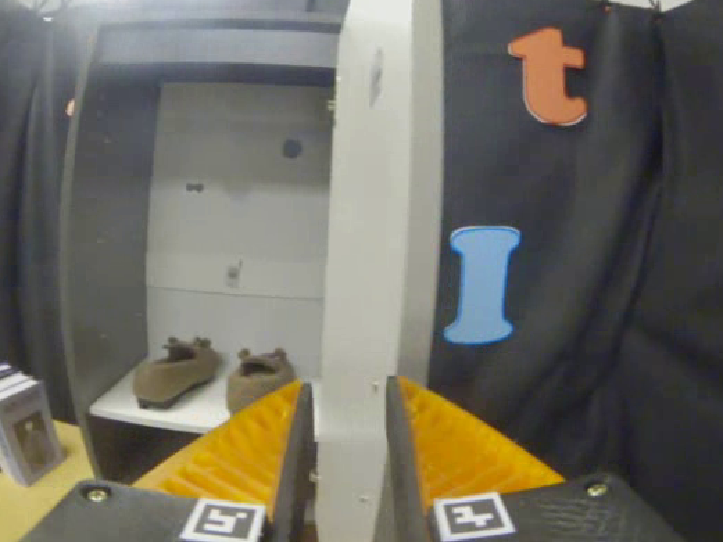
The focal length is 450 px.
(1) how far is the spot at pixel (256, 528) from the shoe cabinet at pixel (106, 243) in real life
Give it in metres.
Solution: around 0.651 metres
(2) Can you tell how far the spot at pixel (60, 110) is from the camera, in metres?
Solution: around 0.942 metres
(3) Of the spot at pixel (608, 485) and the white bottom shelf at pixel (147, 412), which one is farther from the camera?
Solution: the white bottom shelf at pixel (147, 412)
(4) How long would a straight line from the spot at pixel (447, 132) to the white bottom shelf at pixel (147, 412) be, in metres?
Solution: around 0.863 metres
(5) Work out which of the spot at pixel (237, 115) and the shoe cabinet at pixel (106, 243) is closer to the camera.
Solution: the shoe cabinet at pixel (106, 243)
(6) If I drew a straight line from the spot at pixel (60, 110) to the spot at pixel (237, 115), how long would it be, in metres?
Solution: around 0.607 metres
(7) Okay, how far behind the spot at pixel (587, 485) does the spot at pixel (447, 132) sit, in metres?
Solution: around 0.885 metres
